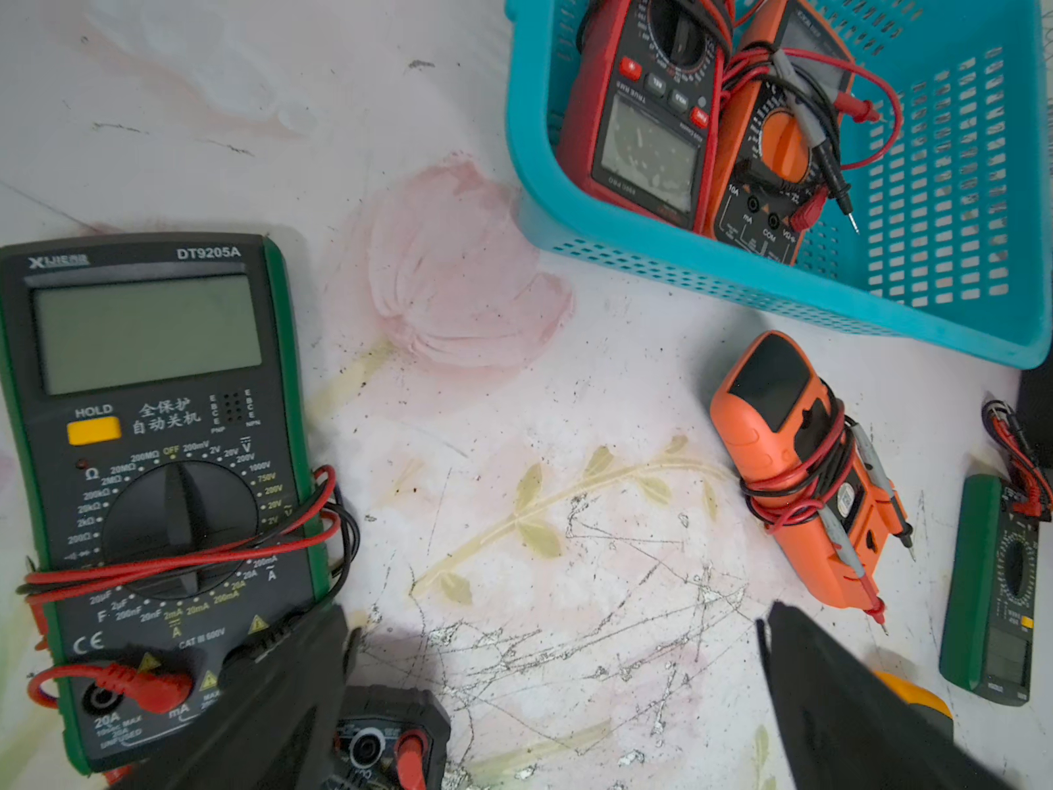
Compute the norm of the vector from the orange-and-black multimeter @ (765, 166) to the basket @ (940, 275). No need to be exact.
16 cm
Could you tell me the width of the orange multimeter @ (804, 456)? No need to be exact.
9 cm
Tell me the distance from the viewpoint to the red multimeter @ (642, 113). No need to be exact.
22 cm
What's the depth of the orange multimeter @ (804, 456) in this frame? No need to be exact.
26 cm
